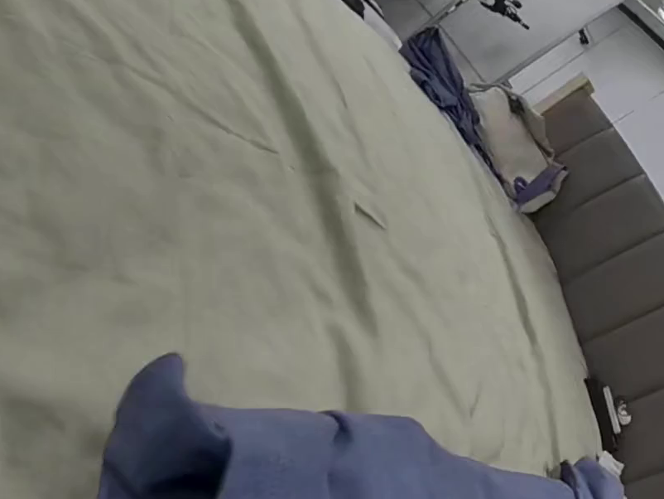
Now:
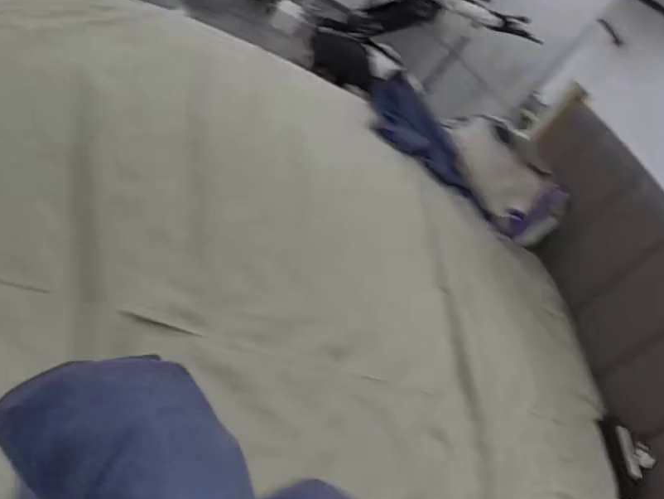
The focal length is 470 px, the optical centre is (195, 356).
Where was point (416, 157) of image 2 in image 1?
[447, 111]
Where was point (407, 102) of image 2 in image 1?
[439, 59]
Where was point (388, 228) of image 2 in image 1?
[453, 172]
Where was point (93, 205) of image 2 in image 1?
[271, 79]
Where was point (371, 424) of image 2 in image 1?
[494, 348]
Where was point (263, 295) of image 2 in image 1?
[413, 210]
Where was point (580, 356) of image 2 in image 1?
[569, 319]
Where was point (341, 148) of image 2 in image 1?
[401, 87]
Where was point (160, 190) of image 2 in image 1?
[313, 84]
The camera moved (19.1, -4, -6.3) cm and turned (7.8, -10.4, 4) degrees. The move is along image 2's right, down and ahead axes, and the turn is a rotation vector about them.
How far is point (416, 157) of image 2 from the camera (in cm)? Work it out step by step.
Same point in image 1: (447, 111)
Lens distortion: too large to triangulate
Estimated depth ≈ 84.1 cm
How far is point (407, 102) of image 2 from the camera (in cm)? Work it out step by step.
Same point in image 1: (439, 59)
Lens distortion: too large to triangulate
Estimated depth ≈ 86.3 cm
